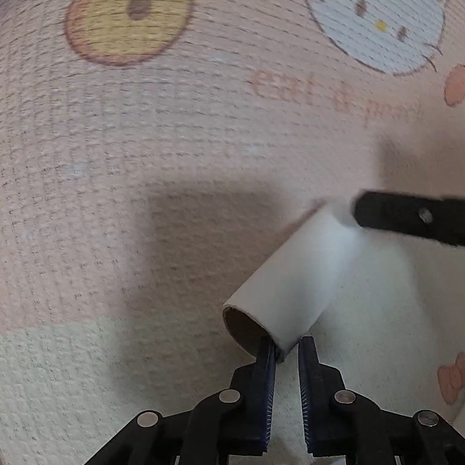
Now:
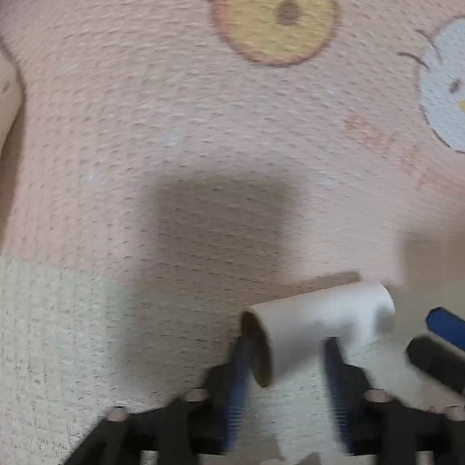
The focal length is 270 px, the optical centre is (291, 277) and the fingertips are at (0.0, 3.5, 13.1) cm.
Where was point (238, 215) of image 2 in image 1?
[167, 217]
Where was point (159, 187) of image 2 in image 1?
[82, 219]
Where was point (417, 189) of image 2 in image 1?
[365, 126]
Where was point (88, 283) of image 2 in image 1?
[51, 333]
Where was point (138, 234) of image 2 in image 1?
[79, 270]
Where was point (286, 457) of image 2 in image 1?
[299, 457]
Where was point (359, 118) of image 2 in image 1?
[262, 74]
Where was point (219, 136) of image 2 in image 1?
[118, 149]
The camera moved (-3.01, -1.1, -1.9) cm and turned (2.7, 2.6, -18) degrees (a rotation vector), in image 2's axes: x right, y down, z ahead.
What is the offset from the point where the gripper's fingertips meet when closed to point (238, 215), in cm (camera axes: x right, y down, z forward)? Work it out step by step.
In image 1: (167, 217)
Lens distortion: too large to triangulate
Depth by eye ≈ 15.2 cm
Right of the camera = (x - centre x) · depth / focal length = (238 - 291) · 15.2 / 270 = -3.0 cm
Down from the camera = (y - centre y) · depth / focal length = (215 - 277) · 15.2 / 270 = -3.5 cm
Offset = (right, down, depth) - fingertips = (-3.0, -3.5, 15.2) - (0.0, 3.5, 13.1) = (-3.0, -7.0, 2.1) cm
Between the fingers? no
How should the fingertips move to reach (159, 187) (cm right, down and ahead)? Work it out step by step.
In image 1: (82, 219)
Lens distortion: too large to triangulate
Depth by eye ≈ 12.2 cm
Right of the camera ≈ -6.8 cm
Down from the camera ≈ -4.7 cm
Offset = (right, down, depth) - fingertips = (-6.8, -4.7, 12.2) - (0.0, 3.5, 13.1) = (-6.8, -8.2, -0.9) cm
Between the fingers? no
